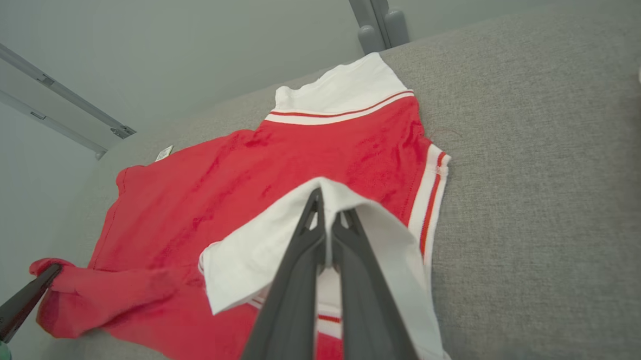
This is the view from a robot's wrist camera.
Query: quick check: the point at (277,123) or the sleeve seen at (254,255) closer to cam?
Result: The sleeve seen at (254,255).
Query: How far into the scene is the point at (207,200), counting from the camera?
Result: 10.5 in.
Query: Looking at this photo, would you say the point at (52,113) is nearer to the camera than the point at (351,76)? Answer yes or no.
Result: No.
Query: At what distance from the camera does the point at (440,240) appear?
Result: 6.3 in.
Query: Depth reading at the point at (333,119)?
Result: 9.8 in.
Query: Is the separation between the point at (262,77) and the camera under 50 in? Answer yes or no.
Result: Yes.
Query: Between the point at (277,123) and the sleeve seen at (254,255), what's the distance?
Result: 6.9 in.
